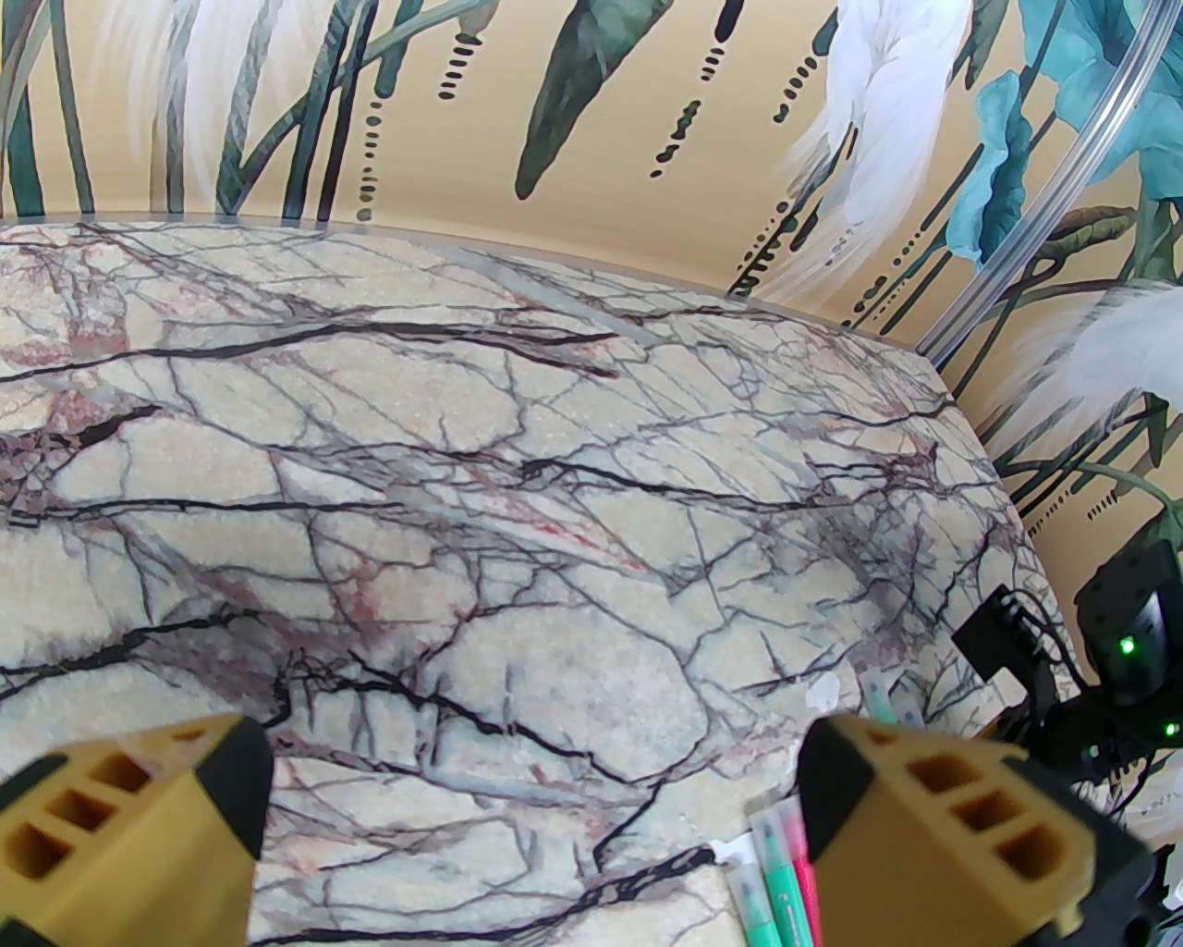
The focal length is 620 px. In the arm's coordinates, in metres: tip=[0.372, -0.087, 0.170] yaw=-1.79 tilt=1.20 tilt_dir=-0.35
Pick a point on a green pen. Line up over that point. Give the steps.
Green pen: pixel (790, 916)
Going straight down, the gripper lands at: (382, 822)
Offset right in the picture ~ 0.194 m
Offset up in the picture ~ -0.062 m
Picture right, in the arm's axes = (cos(yaw), sin(yaw)) = (cos(-1.79), sin(-1.79)) = (-0.217, -0.976)
Picture up, in the arm's axes = (-sin(yaw), cos(yaw)) = (0.976, -0.217)
Move = offset right * picture right + offset up * picture up = 0.194 * (-0.217, -0.976) + (-0.062) * (0.976, -0.217) = (-0.103, -0.176) m
Goal = tip + move = (0.372, -0.087) + (-0.103, -0.176) = (0.269, -0.263) m
Distance to move = sqrt((-0.103)**2 + (-0.176)**2) = 0.204 m
Lined up to begin with (within 0.02 m)? 0.204 >= 0.02, so no
